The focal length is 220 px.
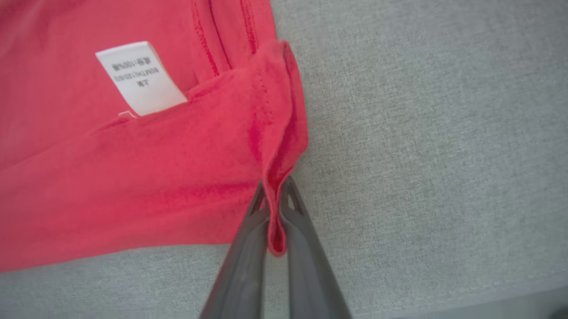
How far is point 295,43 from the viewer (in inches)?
4.84

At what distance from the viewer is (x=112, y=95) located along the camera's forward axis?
0.137 meters

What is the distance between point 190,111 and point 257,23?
6.5 cm

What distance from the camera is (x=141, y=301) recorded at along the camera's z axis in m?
0.136

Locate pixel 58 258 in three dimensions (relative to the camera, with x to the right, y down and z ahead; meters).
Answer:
(-0.157, 0.058, 0.143)

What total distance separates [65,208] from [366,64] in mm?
207

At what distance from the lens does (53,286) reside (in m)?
0.144

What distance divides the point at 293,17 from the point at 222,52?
0.151ft

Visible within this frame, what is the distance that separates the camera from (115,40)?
0.138 meters

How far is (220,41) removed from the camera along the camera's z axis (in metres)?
0.127

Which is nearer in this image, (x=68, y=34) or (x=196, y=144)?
(x=196, y=144)

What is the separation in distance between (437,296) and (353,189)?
2.94 inches

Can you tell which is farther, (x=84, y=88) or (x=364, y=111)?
(x=84, y=88)

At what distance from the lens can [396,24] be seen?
11.7cm

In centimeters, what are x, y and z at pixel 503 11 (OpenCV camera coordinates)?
(12.1, -9.1, 11.0)

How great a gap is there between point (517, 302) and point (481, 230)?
1.85 inches

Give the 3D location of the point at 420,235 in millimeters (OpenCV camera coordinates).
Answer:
(73, 31, 114)

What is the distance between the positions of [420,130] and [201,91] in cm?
11.9

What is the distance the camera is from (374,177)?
11.6 cm

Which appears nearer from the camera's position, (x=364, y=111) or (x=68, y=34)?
(x=364, y=111)

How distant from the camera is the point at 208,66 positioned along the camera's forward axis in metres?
0.125
